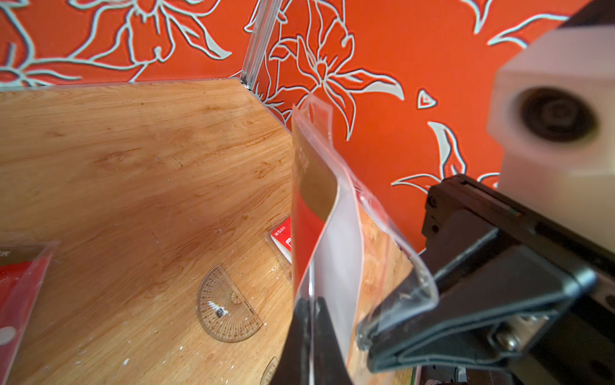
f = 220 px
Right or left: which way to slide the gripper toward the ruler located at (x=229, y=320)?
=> left
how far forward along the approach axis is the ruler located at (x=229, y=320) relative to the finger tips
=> approx. 0.111m
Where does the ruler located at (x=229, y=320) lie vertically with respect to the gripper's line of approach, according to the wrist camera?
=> down 0.179m
